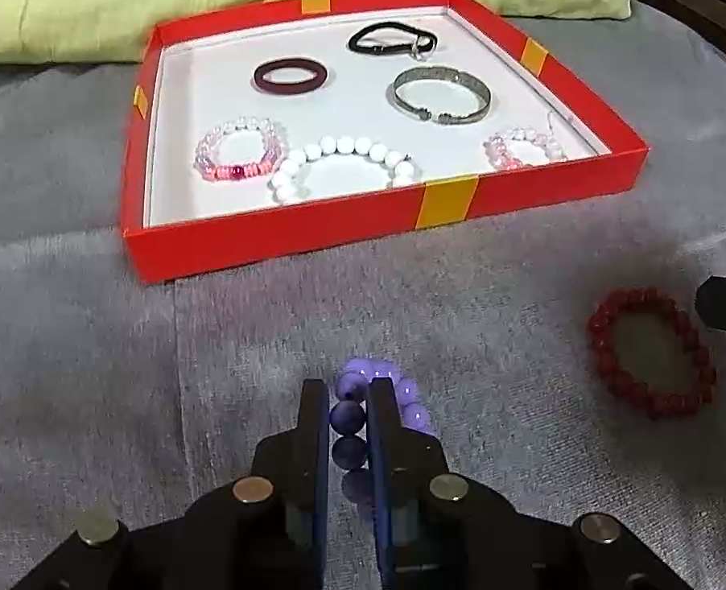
the spot at (195, 146) distance from viewpoint (millimeters) = 260
the spot at (160, 143) distance from viewpoint (millimeters) = 263
the spot at (228, 439) distance from viewpoint (millimeters) = 162
the spot at (24, 417) distance from viewpoint (millimeters) = 159
the spot at (146, 234) distance from viewpoint (millimeters) = 181
the spot at (449, 167) distance from viewpoint (millimeters) = 249
sensor-to-spot at (209, 266) distance (millimeters) = 205
dist the spot at (195, 146) to the spot at (160, 143) (millimeters) = 24
